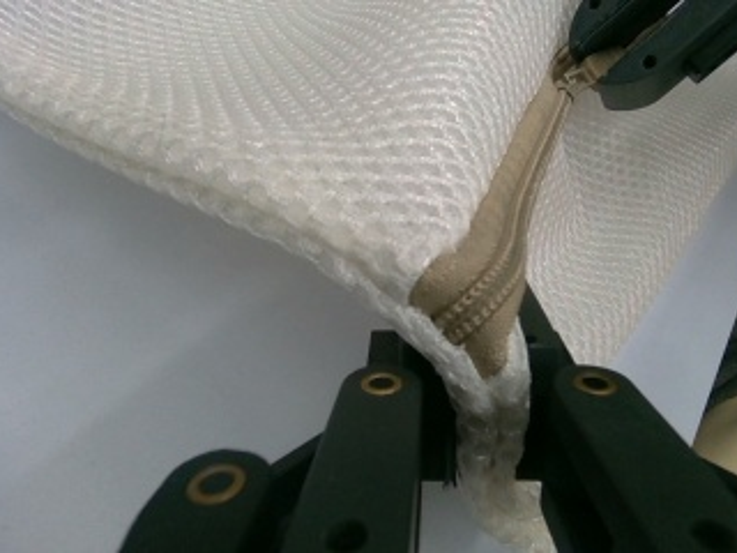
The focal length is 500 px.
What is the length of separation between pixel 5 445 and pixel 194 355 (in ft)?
0.128

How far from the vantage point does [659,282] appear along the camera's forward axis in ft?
0.504

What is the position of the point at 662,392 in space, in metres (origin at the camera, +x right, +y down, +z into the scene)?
(0.084, 0.033, 0.135)

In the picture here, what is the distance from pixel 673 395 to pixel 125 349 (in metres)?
0.146

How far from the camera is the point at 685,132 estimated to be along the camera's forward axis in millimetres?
190

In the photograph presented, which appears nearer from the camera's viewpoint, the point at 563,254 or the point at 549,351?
the point at 549,351

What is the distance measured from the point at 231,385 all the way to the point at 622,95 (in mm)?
125

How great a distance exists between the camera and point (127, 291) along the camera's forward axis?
0.128 m

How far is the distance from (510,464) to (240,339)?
0.074 m

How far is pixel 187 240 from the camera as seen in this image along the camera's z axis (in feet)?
0.452

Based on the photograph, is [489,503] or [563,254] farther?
[563,254]

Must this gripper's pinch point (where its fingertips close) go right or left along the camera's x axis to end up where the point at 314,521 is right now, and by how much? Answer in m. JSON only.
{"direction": "left", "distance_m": 0.024}

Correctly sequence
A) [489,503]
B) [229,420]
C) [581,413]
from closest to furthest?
[581,413]
[489,503]
[229,420]

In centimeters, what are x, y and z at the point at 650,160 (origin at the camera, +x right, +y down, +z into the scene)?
(10.4, -4.3, 17.7)

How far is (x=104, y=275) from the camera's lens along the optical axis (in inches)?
5.07

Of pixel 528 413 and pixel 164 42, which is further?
pixel 164 42

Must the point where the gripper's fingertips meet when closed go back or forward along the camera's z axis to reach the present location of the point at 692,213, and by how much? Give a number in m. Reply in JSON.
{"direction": "forward", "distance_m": 0.059}

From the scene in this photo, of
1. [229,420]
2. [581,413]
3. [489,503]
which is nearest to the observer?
[581,413]

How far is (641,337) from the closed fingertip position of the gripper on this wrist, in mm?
75

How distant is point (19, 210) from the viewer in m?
0.133

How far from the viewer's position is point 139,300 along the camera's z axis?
0.127 m

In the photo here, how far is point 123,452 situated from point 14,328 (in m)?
0.039

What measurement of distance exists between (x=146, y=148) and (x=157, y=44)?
0.178ft

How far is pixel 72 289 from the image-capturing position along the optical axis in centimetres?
12.6

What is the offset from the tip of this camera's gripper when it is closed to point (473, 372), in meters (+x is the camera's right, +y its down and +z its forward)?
(-0.003, 0.007, -0.038)

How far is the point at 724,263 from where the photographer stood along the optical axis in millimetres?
175

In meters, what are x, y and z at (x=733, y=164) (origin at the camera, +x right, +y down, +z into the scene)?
(0.153, -0.047, 0.196)
